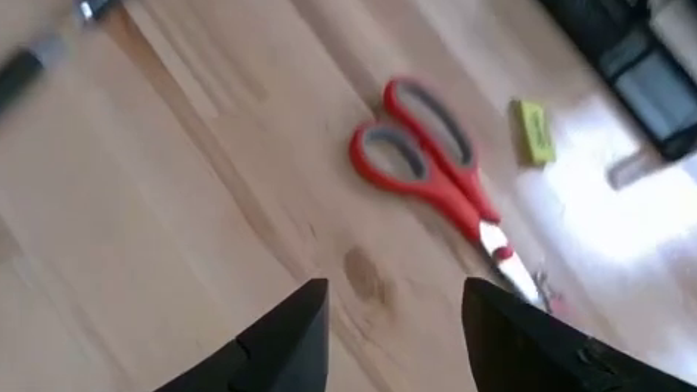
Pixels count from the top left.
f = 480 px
Which lateral direction decreases the gripper's distance from the scissors at (438, 171)?
A. left
B. right

B

For the pen at (41, 52) to end up at the scissors at (438, 171), does it shift right or left?
A. right
B. left

A

In the camera frame, which vertical direction should the end effector take to move toward the pen at (41, 52): up or down?
A. up
B. down

A

If the robot picked up the pen at (41, 52) and carried it over to the scissors at (438, 171), would it move up or down in the image?
A. down
B. up

A

Would a 0.3 m forward shift leave the gripper's fingertips short of the scissors at (438, 171)?
A. No
B. Yes

A

